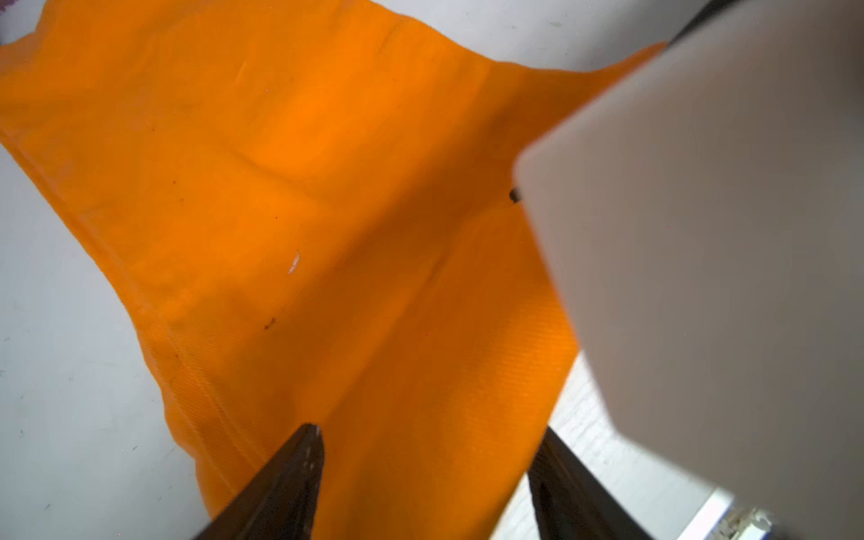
> Tell me whether the orange cloth at [268, 154] sits left of the fingers.
Yes.
> Operator here: in the gripper camera, should I jog up or down to aim at the orange cloth at [268, 154]?
up
> Forward gap along the gripper's axis between gripper tips and the orange cloth at [268, 154]? I need it in centimetres. Digits only.
15.5
